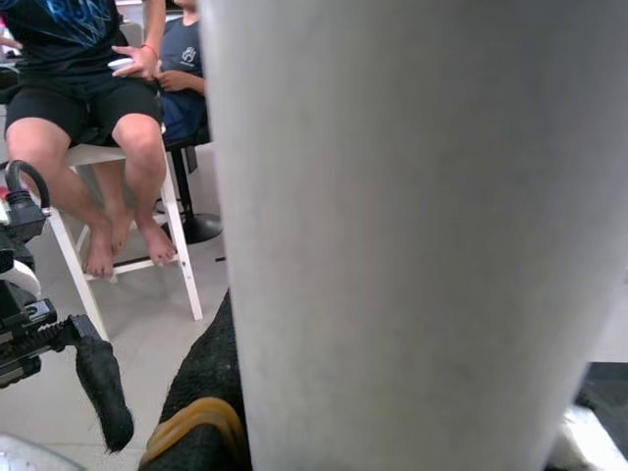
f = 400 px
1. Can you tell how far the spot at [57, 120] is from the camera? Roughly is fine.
100 centimeters
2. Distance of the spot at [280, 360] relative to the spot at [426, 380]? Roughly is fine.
2 centimeters
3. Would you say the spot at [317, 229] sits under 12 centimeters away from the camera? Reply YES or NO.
YES
